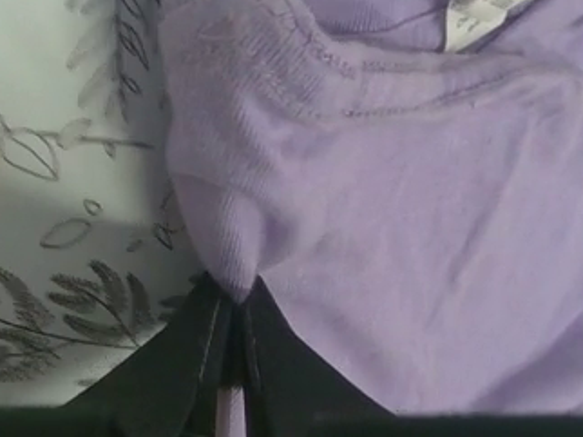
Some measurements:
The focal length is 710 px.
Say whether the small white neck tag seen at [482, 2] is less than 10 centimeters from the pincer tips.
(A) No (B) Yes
B
